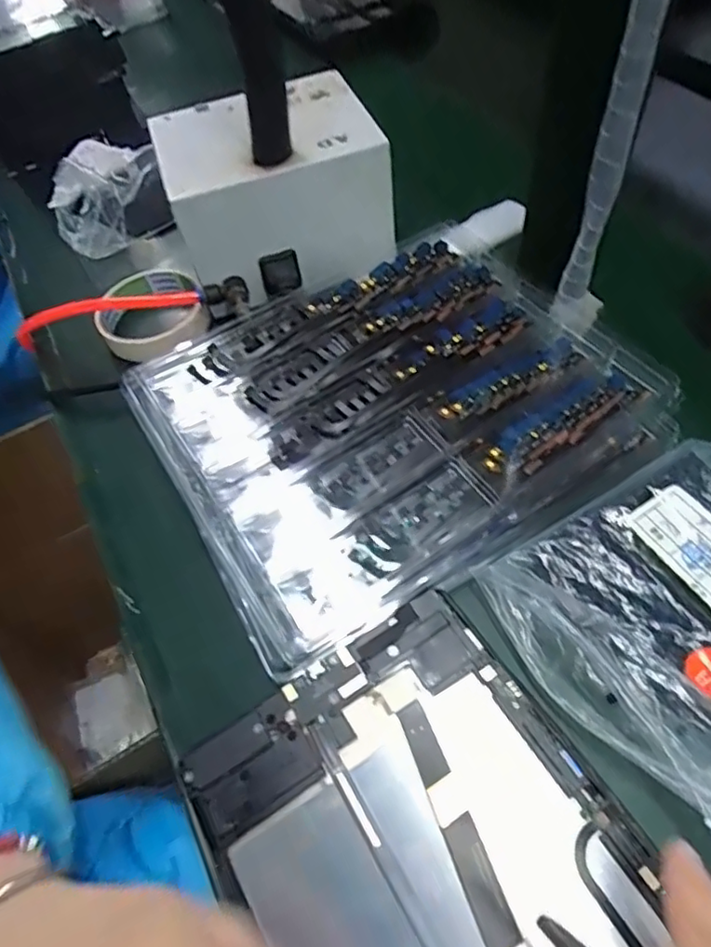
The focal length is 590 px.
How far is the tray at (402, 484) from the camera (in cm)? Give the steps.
Edges: (233, 605), (676, 378)
Real span ≈ 30.6 cm
Span in pixels = √((676 - 233)² + (605 - 378)²) = 498 px
Depth = focal length · real span / span in pixels = 590 · 30.6 / 498 = 36.3 cm
